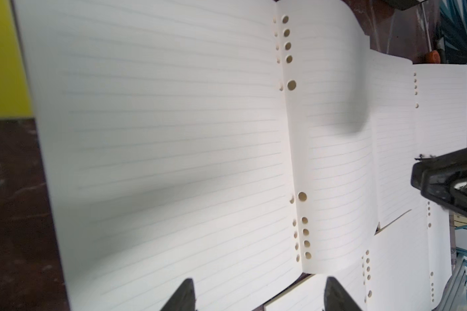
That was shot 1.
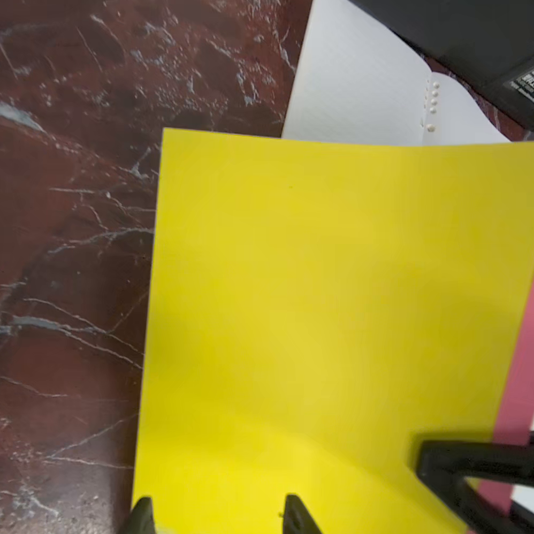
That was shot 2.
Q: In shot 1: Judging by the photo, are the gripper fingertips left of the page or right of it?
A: left
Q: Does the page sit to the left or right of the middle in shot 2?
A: right
